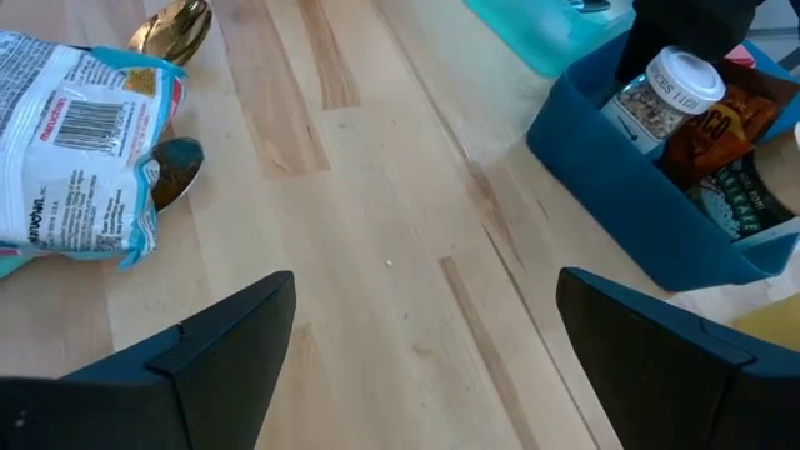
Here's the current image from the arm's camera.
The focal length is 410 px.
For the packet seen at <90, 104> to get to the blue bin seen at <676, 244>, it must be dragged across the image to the right.
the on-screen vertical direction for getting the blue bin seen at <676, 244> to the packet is up
